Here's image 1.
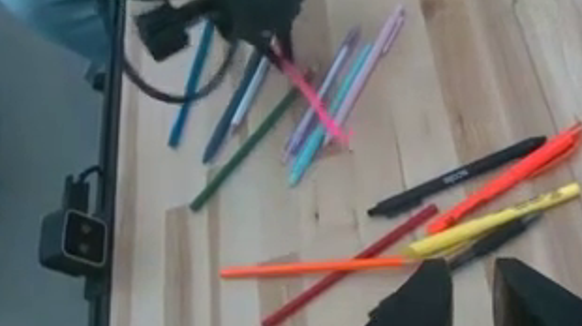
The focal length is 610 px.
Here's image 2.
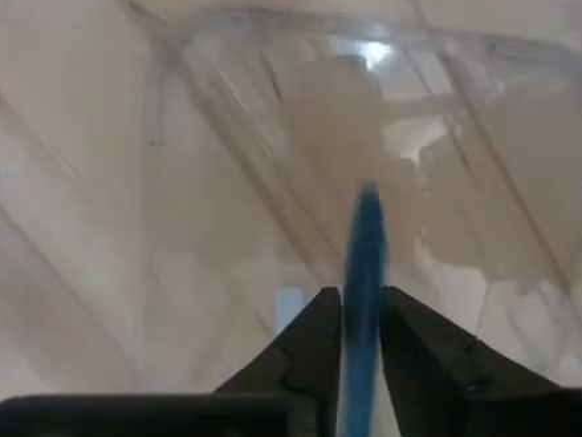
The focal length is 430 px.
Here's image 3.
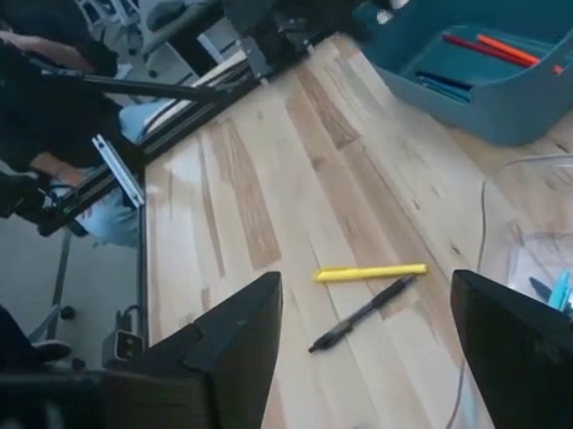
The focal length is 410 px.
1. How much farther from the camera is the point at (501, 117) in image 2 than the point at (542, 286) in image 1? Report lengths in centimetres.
4.6 cm
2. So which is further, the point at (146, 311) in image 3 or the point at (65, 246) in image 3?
the point at (65, 246) in image 3
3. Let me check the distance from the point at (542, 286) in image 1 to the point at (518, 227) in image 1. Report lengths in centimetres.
34.1 cm
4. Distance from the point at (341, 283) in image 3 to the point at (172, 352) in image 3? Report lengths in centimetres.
41.1 cm
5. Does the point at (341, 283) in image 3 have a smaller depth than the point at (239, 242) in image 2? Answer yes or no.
no
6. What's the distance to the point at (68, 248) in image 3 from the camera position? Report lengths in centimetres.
262.4 cm
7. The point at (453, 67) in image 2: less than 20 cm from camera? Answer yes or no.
yes
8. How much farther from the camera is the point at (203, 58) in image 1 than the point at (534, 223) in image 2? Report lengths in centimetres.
48.9 cm
